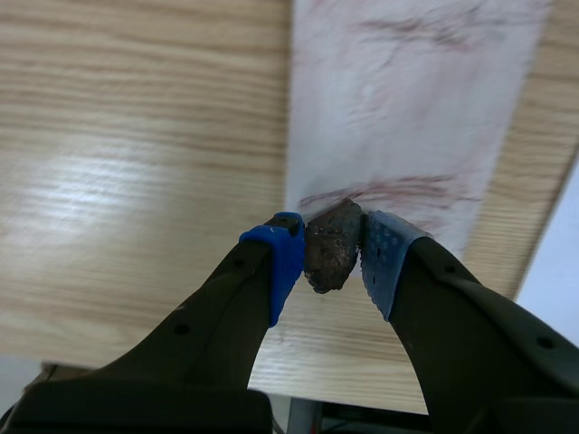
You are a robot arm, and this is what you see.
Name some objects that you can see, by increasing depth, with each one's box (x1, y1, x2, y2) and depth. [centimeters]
white paper sheet: [286, 0, 550, 256], 9.9 cm
white paper sheet: [517, 156, 579, 347], 13.5 cm

